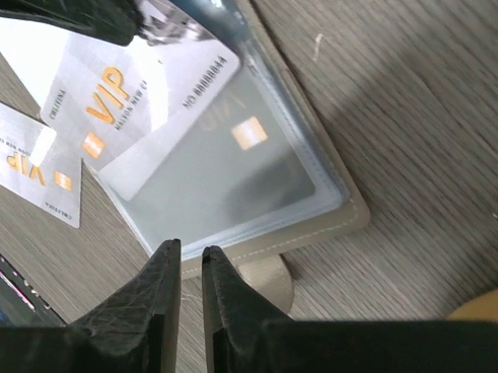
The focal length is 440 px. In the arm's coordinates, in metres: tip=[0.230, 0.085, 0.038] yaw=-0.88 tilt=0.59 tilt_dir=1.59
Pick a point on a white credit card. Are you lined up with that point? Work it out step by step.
White credit card: at (124, 87)
Going straight down, the gripper lands at: (227, 210)
Error right in the picture ≈ -0.041 m
Error up in the picture ≈ 0.045 m
Picture right, in the arm's axes = (cos(yaw), sin(yaw)) = (cos(-0.88), sin(-0.88)) = (0.637, -0.771)
Picture up, in the arm's axes = (-sin(yaw), cos(yaw)) = (0.771, 0.637)
Move = error right * picture right + error up * picture up = -0.041 * (0.637, -0.771) + 0.045 * (0.771, 0.637) = (0.009, 0.060) m
New position = tip + move = (0.230, 0.085) + (0.009, 0.060) = (0.239, 0.145) m
Length of the move = sqrt(0.009^2 + 0.060^2) = 0.061 m
Lined up (within 0.02 m)? 0.061 >= 0.02, so no
